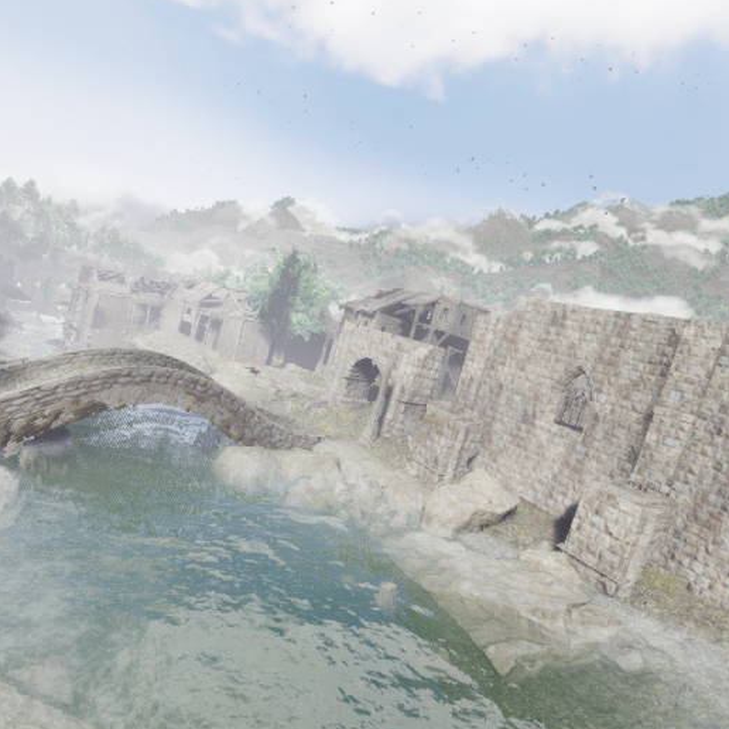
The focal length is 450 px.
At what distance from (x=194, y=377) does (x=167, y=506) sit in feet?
19.2

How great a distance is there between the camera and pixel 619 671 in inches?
524

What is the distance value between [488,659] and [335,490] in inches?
399

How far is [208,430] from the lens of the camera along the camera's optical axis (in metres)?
25.3

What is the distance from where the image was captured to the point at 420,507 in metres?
21.3

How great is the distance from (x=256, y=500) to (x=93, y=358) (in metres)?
10.4

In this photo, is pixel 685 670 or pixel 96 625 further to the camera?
pixel 685 670

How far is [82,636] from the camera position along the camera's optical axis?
413 inches

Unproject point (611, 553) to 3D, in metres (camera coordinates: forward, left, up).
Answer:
(16.67, -8.82, -6.83)

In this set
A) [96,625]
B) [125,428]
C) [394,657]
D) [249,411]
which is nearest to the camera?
[96,625]

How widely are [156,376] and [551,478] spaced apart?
18750 mm

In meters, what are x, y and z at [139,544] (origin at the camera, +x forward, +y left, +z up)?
(14.81, 7.73, -6.18)

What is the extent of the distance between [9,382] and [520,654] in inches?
866

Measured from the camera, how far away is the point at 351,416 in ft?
101

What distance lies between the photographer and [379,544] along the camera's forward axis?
1806cm

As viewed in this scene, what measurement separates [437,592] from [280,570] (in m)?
5.48

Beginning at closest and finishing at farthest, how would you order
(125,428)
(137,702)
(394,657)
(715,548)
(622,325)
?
(137,702) < (394,657) < (715,548) < (622,325) < (125,428)

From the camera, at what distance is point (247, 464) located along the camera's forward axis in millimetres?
21556

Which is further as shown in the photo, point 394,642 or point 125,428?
point 125,428

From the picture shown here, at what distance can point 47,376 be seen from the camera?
19015mm

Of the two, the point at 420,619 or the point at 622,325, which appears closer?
the point at 420,619

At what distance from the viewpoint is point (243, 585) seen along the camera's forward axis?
46.5ft

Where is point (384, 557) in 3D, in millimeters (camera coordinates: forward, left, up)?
(17255, -749, -7454)
